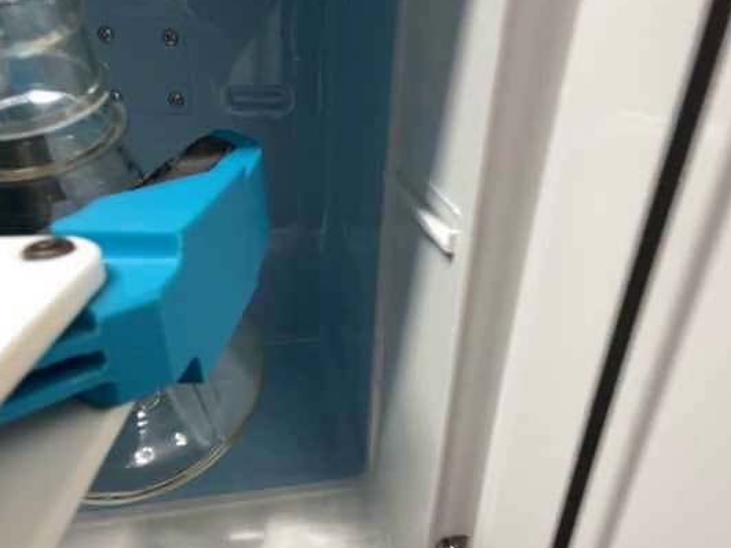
Depth of the surface at 373,528 from the viewer? A rough figure will do. Reply in plain English. 27 centimeters, roughly.
please estimate depth for the surface at 711,83
A rough figure will do. Reply in plain English. Roughly 11 centimeters.
closer one? the surface at 518,182 / the surface at 430,159
Reply in plain English. The surface at 518,182 is nearer the lens.
Work out how far the surface at 660,240 is from the camera's viewpoint. A rough figure will do. Reply in plain English. The camera is 13 centimeters from the surface at 660,240.
I want to know how far the surface at 156,523 is from the camera. A rough figure will do. Reply in plain English. The depth is 27 centimeters.
